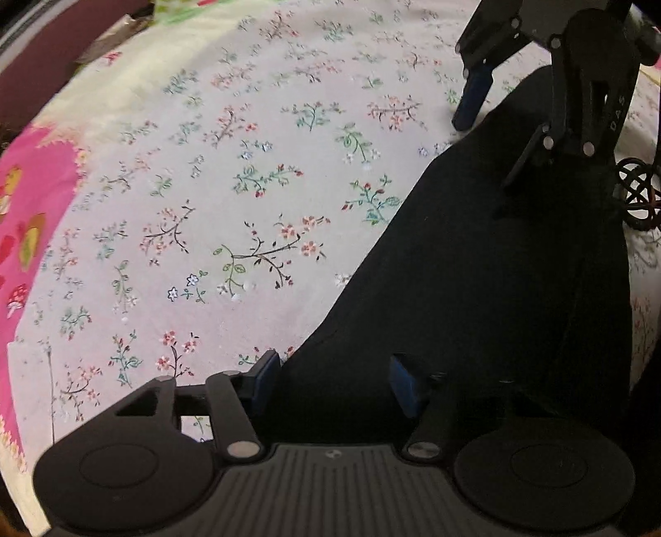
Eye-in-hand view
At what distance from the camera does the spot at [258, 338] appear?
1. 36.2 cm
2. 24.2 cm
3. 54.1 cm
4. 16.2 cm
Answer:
4
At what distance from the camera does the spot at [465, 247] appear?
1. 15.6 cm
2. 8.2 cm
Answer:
1
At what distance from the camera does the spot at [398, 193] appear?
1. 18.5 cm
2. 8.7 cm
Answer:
1
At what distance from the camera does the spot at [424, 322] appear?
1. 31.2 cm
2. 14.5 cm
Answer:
2
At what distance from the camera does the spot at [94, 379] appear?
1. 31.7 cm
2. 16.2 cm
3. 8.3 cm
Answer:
2
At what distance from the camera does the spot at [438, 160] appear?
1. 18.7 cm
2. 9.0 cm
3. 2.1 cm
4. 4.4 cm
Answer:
1
